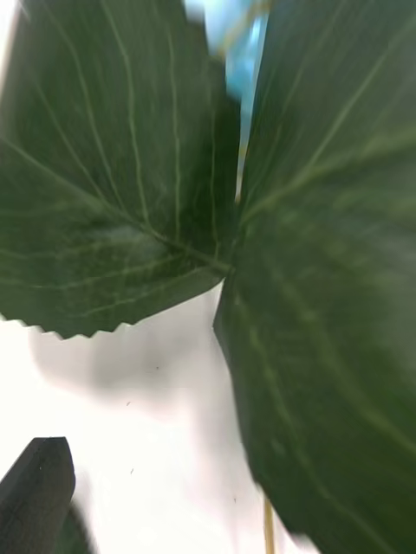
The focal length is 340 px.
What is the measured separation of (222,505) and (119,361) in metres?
0.063

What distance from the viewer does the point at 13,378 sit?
137mm

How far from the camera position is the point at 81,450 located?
12.8 centimetres

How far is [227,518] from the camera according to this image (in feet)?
0.382

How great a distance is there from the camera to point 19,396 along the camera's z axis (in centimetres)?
13.6

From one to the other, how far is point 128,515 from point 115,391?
44 millimetres

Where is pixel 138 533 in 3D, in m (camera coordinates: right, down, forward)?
(-0.024, 0.092, 0.121)

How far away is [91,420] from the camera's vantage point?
128mm

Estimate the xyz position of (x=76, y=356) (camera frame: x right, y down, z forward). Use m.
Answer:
(-0.050, 0.031, 0.134)

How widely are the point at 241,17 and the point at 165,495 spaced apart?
0.609ft

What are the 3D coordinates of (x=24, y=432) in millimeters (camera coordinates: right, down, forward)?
(-70, 61, 132)

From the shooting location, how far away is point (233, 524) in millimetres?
116

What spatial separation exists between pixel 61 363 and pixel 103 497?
0.052 m

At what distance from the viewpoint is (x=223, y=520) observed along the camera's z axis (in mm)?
116

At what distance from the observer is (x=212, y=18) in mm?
137

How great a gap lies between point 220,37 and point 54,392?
0.516 ft

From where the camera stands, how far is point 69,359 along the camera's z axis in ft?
0.440

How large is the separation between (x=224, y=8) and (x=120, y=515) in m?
0.200
